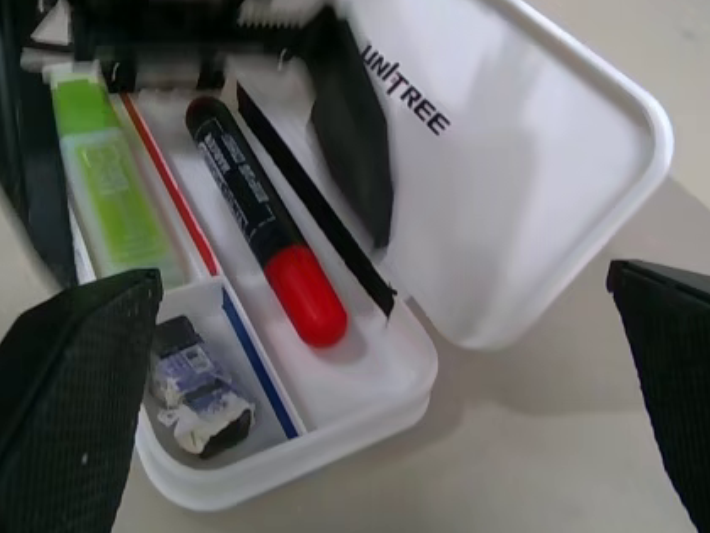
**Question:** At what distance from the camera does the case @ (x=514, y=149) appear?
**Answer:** 18.4 cm

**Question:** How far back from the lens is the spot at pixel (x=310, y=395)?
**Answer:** 20.7 cm

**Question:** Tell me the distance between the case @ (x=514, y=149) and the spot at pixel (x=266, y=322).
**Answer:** 9.8 cm

